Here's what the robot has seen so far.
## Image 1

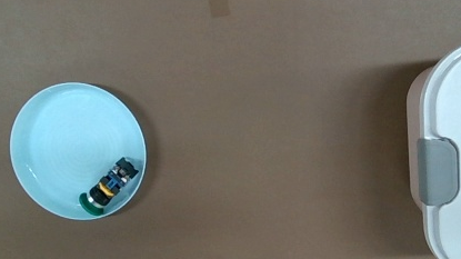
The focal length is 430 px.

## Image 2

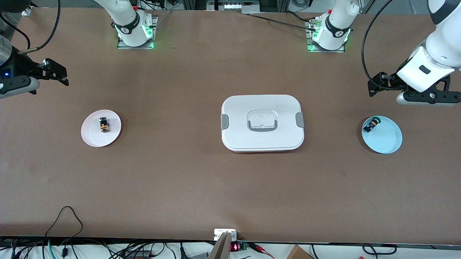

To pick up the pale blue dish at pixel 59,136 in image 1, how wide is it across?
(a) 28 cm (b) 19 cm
b
